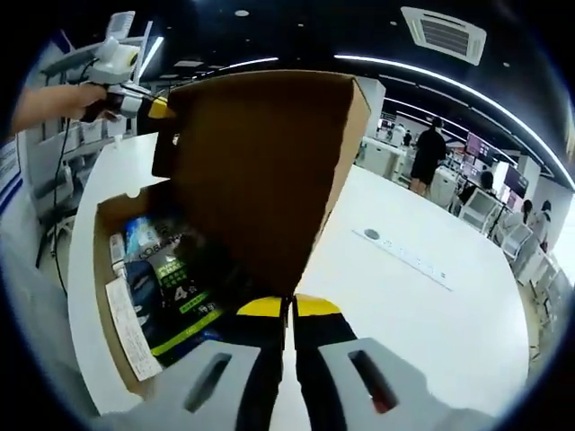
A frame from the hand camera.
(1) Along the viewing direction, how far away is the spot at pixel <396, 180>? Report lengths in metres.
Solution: I'd say 2.654 m.
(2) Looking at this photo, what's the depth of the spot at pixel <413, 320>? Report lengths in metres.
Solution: The spot at pixel <413, 320> sits about 0.219 m away.
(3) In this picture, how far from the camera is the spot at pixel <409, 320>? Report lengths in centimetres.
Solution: Maybe 21.9 cm.
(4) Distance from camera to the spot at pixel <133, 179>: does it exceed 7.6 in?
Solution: Yes
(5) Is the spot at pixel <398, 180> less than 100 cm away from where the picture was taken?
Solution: No
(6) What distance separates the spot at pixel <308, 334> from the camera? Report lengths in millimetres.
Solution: 69 mm.
